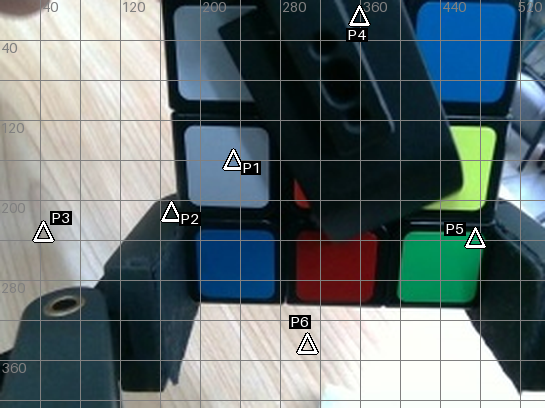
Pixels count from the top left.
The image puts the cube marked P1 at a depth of 3 inches.
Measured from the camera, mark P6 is 8 inches away.
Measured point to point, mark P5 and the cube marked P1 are 2 inches apart.
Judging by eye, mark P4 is 2 inches from the camera.
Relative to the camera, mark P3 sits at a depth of 7 inches.
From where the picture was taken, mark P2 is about 3 inches away.
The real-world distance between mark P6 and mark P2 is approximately 5 inches.
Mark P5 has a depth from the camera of 3 inches.
